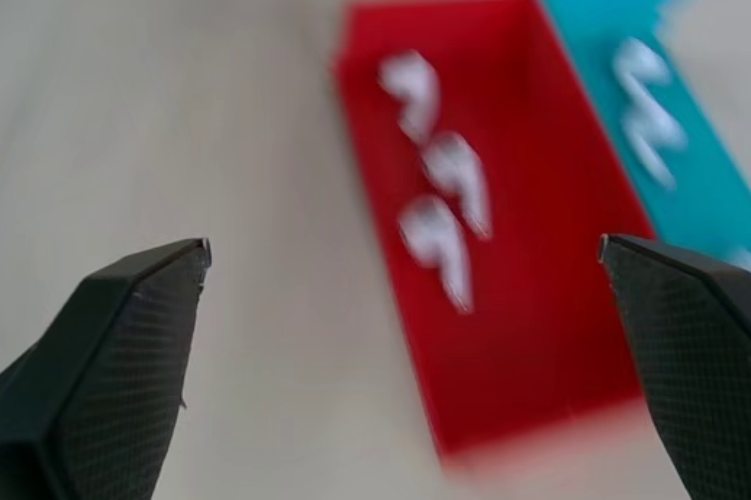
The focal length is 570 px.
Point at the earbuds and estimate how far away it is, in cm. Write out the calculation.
Pixel: (429, 231)
Opposite edges: (414, 203), (470, 301)
Size in pixels = √((470 − 414)² + (301 − 203)²) = 113 px
True size ≈ 4.5 cm
Depth = focal length × true size / size in pixels = 570 × 4.5 / 113 = 22.7 cm
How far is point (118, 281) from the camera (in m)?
0.074
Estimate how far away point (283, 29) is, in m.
0.264
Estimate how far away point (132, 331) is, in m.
0.071
